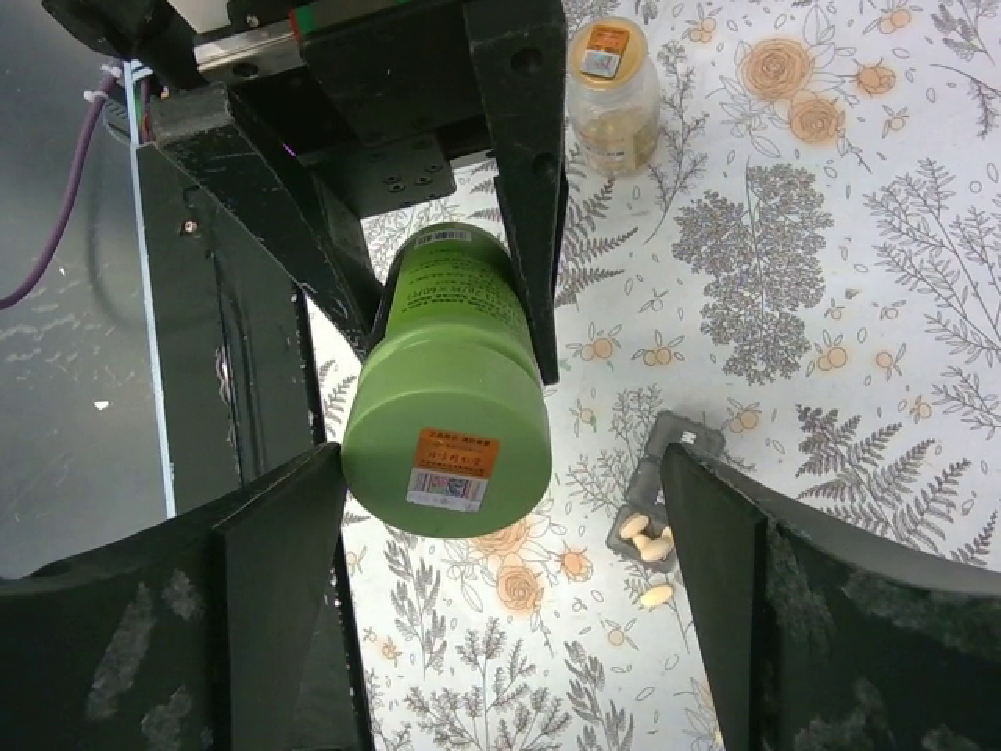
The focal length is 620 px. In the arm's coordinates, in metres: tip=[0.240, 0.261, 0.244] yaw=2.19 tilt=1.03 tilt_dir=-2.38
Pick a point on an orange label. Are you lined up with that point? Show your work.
Orange label: pixel (449, 452)
Spot straight below the gripper: (499, 461)
Offset right in the picture ≈ -0.009 m
Offset up in the picture ≈ 0.001 m
Picture right, in the arm's axes = (cos(yaw), sin(yaw)) = (cos(2.19), sin(2.19)) = (-0.580, 0.814)
Picture up, in the arm's axes = (-sin(yaw), cos(yaw)) = (-0.814, -0.580)
Move = offset right * picture right + offset up * picture up = -0.009 * (-0.580, 0.814) + 0.001 * (-0.814, -0.580) = (0.004, -0.008) m
New position = tip + move = (0.240, 0.261) + (0.004, -0.008) = (0.244, 0.253) m
Length of the move = sqrt(0.004^2 + (-0.008)^2) = 0.009 m
Lined up (within 0.02 m)? 0.009 < 0.02, so yes
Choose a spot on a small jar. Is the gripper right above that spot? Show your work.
Small jar: pixel (613, 86)
Spot straight below the gripper: (499, 461)
Offset right in the picture ≈ 0.025 m
Offset up in the picture ≈ 0.181 m
Picture right, in the arm's axes = (cos(yaw), sin(yaw)) = (cos(2.19), sin(2.19)) = (-0.580, 0.814)
Picture up, in the arm's axes = (-sin(yaw), cos(yaw)) = (-0.814, -0.580)
Move = offset right * picture right + offset up * picture up = 0.025 * (-0.580, 0.814) + 0.181 * (-0.814, -0.580) = (-0.162, -0.085) m
New position = tip + move = (0.240, 0.261) + (-0.162, -0.085) = (0.078, 0.176) m
Length of the move = sqrt((-0.162)^2 + (-0.085)^2) = 0.183 m
Lined up (within 0.02 m)? 0.183 >= 0.02, so no
